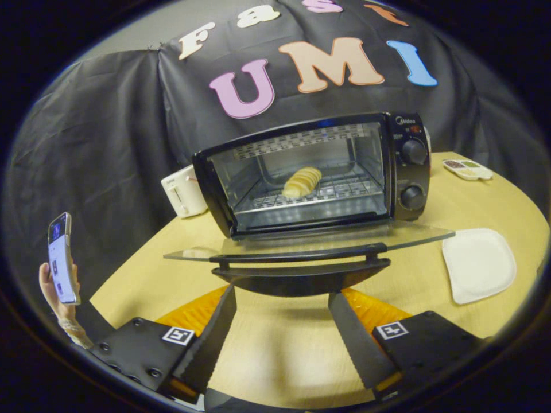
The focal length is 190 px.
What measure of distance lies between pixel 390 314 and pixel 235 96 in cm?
93.1

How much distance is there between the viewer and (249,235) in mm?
342

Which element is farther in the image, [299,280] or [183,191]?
[183,191]

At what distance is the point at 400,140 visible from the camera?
0.190 m

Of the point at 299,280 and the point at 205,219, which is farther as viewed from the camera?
the point at 205,219

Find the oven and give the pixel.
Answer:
(312,172)

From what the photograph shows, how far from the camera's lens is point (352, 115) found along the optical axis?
19.9 centimetres

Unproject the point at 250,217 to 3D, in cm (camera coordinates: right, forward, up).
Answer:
(-4.7, 35.0, -2.4)

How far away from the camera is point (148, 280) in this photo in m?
0.343

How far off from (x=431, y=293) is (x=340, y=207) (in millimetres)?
221

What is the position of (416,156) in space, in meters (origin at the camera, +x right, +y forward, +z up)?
(0.184, 0.187, 0.079)

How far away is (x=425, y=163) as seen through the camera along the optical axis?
0.196m

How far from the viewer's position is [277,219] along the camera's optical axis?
1.122 feet

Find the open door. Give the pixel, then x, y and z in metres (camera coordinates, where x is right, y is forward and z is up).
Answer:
(312, 238), at (0.064, 0.317, -0.063)

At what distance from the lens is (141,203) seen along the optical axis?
2.440 ft

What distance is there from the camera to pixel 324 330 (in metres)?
0.153

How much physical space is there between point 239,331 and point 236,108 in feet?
2.929

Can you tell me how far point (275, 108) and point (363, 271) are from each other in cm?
78.3

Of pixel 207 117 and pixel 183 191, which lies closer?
pixel 183 191
